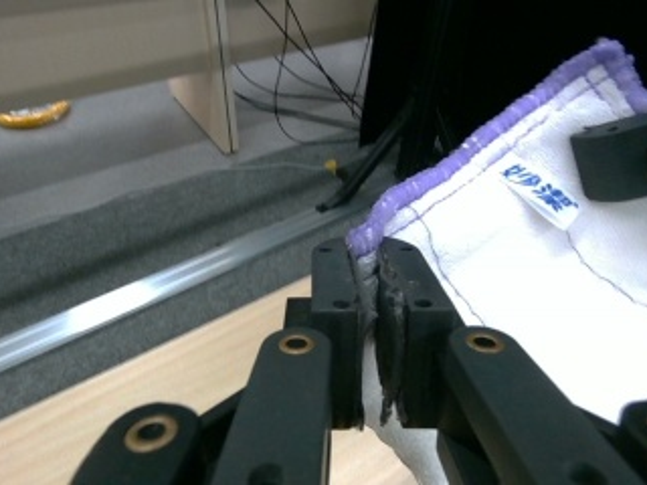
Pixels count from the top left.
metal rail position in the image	x=102, y=312
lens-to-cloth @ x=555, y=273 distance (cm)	14
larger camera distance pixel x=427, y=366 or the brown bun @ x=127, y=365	Brown bun not visible.
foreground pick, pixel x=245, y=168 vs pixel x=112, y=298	pixel x=112, y=298
